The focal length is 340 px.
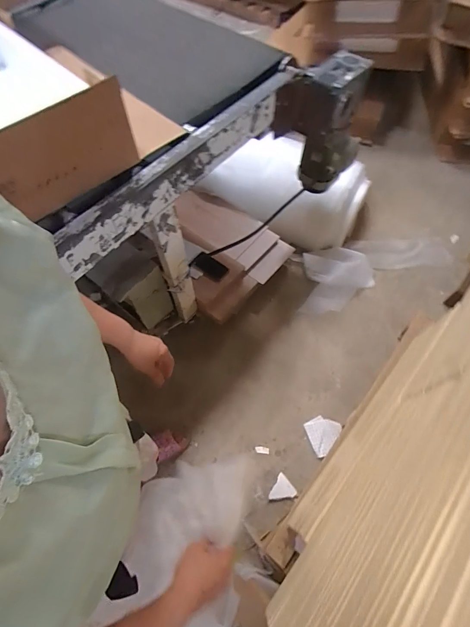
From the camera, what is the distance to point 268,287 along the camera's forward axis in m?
1.576

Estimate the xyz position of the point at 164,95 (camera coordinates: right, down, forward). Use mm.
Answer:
(-261, -809, 1250)

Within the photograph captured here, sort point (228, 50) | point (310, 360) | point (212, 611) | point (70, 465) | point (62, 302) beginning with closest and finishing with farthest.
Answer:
point (70, 465)
point (62, 302)
point (212, 611)
point (228, 50)
point (310, 360)

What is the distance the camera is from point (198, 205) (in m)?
1.610

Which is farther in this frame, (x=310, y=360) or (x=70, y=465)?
(x=310, y=360)

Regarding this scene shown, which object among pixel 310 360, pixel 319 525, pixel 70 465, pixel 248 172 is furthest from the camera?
pixel 248 172

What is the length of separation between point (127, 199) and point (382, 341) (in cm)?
116.1

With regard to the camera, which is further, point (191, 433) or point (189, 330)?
point (189, 330)

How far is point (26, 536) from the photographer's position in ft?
0.665

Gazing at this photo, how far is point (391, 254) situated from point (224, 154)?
3.570 ft

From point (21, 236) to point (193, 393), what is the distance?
1190 millimetres

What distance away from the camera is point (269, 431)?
4.225 ft

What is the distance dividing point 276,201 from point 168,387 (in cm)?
101.8

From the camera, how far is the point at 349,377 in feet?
4.496

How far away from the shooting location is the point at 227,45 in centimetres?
114.3

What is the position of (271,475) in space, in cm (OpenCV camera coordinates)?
(13.2, 58.1, 120.5)

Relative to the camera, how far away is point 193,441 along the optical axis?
1263 millimetres

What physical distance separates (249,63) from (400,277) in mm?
1115

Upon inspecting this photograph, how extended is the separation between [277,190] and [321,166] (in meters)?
0.405

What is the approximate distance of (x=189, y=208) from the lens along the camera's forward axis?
62.48 inches

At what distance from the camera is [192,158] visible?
879 millimetres

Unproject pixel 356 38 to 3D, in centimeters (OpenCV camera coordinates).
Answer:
(64.9, -146.4, 179.0)

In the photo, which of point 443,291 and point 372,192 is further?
point 372,192
